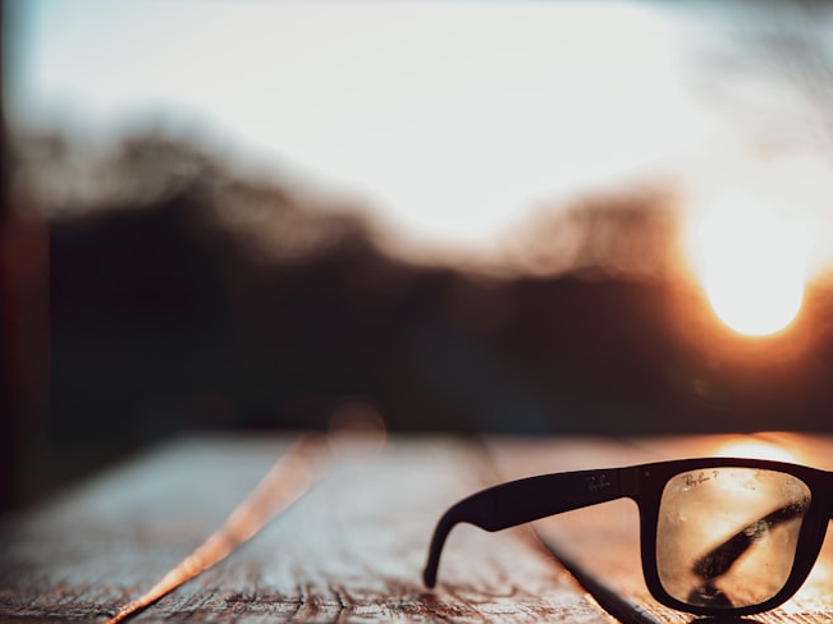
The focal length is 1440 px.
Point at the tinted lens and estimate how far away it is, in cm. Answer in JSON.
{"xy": [728, 535], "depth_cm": 41.1}
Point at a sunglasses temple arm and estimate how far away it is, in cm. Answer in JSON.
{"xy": [527, 505], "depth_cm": 42.7}
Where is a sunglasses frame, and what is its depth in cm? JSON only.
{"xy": [662, 472], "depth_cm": 42.3}
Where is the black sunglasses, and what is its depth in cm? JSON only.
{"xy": [763, 526], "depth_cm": 41.5}
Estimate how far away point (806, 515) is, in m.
0.417
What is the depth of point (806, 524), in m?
0.415
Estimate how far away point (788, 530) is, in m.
0.415
